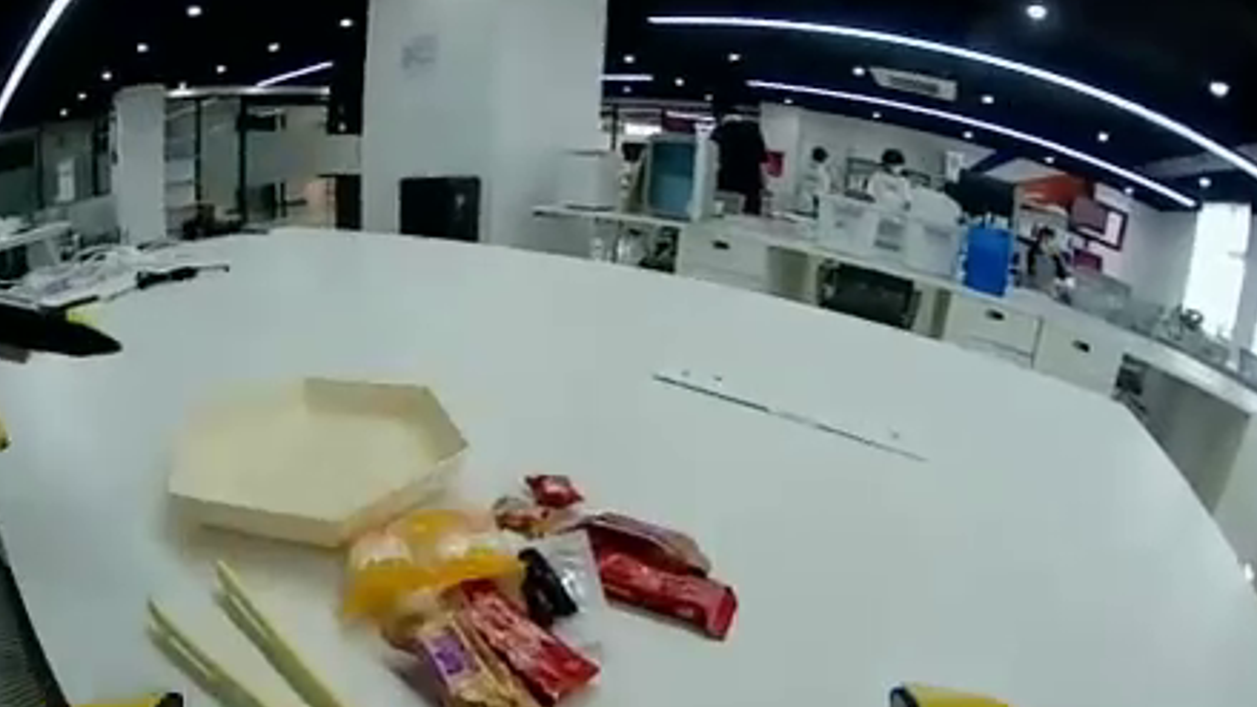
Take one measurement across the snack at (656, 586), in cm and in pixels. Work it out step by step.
Actual size ≈ 7.4 cm
Edges: (600, 565), (731, 616)
Size in the image = √((731 - 600)² + (616 - 565)²) = 141 px
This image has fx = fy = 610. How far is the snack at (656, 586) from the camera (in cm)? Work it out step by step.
Depth = focal length × actual size / size in the image = 610 × 7.4 / 141 = 32.0 cm
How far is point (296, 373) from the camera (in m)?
0.585
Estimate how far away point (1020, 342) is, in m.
1.746
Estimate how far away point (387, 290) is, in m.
0.943
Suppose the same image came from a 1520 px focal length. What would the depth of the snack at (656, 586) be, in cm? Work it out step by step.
Depth = focal length × actual size / size in the image = 1520 × 7.4 / 141 = 79.8 cm
